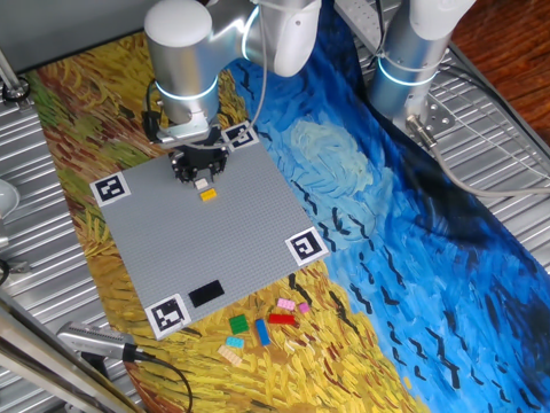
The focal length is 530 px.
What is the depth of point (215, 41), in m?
0.780
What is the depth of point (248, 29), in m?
0.804
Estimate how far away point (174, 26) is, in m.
0.717
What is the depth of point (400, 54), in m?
1.027
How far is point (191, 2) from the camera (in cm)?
72.7
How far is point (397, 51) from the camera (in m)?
1.028
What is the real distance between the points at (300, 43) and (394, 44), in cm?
30.9
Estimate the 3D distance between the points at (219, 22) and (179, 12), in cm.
7.1
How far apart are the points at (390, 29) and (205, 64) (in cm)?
42.4
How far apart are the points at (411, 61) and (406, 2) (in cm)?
12.3
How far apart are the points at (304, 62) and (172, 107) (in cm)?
22.6
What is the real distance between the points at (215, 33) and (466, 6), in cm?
45.3
